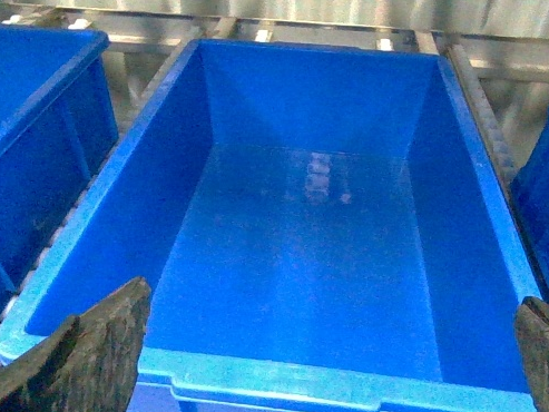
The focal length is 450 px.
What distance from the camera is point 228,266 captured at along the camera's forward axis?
1.770 ft

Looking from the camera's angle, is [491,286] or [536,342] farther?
[491,286]

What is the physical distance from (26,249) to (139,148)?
0.187m

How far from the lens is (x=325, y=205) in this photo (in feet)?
2.057

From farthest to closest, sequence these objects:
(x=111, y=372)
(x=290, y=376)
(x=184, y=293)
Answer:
(x=184, y=293) → (x=290, y=376) → (x=111, y=372)

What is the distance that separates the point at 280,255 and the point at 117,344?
0.471m

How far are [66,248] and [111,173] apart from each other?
9.3cm

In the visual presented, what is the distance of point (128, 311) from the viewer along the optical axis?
92 mm

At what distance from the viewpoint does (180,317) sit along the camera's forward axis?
0.482m

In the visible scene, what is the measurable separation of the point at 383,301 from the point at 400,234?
0.117 metres

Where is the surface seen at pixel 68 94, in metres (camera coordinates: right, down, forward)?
(-0.260, -0.141, 0.566)

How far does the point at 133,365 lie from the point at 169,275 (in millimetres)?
445

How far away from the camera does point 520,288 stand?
305 mm

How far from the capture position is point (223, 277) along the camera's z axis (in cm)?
52.5

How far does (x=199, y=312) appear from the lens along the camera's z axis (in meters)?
0.488

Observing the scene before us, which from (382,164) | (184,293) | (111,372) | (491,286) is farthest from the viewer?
(382,164)

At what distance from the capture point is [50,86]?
1.670 ft

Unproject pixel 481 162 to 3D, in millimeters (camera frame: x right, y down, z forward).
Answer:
(205, -43, 431)

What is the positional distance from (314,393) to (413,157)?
0.491 meters

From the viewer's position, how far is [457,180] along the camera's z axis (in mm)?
468

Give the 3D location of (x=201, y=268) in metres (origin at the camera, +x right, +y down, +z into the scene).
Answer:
(-0.087, 0.075, 0.535)

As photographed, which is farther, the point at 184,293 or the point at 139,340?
the point at 184,293

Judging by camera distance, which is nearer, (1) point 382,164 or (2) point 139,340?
(2) point 139,340
